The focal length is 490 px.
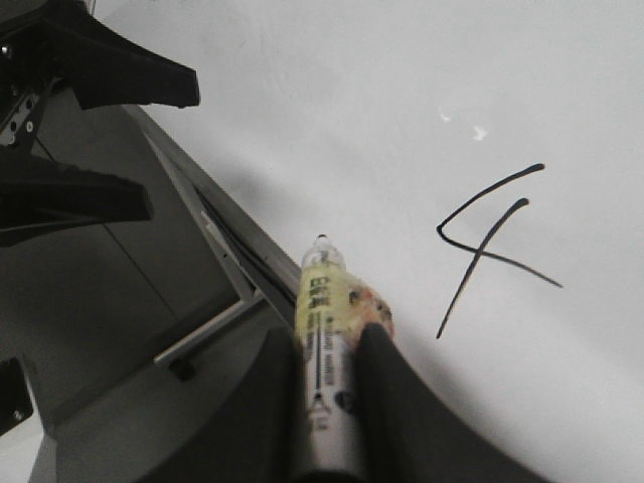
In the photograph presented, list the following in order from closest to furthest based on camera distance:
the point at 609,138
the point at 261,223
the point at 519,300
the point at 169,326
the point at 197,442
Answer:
the point at 197,442 < the point at 609,138 < the point at 519,300 < the point at 261,223 < the point at 169,326

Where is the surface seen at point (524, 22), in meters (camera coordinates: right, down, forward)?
(0.100, -0.105, 0.250)

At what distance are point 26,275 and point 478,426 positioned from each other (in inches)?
43.09

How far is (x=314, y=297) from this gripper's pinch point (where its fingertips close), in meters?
0.016

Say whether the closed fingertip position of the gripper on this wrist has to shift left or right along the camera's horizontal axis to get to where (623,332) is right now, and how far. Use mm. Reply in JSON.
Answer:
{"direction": "right", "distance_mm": 127}

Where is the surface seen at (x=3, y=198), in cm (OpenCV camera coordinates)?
(-12.0, -1.2, 18.5)

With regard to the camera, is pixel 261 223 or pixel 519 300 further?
pixel 261 223

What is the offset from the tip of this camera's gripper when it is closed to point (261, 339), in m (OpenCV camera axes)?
(-0.190, 0.285, 1.321)

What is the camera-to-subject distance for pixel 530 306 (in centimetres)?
24.5

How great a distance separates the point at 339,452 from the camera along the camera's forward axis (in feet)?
0.261

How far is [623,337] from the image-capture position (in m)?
0.213

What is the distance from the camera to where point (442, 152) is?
0.286m

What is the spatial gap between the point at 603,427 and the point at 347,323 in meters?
0.171

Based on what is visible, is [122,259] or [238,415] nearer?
[238,415]

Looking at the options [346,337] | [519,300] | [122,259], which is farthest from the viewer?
[122,259]

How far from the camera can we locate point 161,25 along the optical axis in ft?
1.901

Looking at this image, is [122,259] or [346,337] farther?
[122,259]

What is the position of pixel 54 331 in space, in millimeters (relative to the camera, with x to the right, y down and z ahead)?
(-658, 244, 1207)

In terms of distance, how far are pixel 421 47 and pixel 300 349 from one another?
0.248 m

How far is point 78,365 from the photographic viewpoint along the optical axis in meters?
1.308

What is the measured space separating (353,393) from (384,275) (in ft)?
0.746

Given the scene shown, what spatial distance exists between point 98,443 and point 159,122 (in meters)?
1.137

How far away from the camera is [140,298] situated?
1276 mm

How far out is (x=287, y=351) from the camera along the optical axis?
0.099 metres

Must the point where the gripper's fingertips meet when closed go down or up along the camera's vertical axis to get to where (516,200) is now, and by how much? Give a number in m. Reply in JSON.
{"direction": "up", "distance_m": 0.047}

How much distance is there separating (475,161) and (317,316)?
0.186 m

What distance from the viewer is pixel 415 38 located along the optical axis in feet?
1.002
